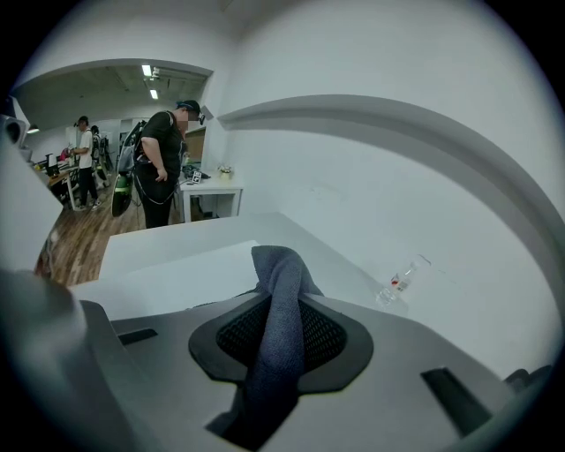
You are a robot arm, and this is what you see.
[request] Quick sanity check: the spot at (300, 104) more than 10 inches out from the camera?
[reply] Yes
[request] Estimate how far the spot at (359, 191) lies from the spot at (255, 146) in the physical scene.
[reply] 38.3 inches
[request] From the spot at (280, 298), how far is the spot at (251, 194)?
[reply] 49.4 inches
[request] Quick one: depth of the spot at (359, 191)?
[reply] 22.5 inches
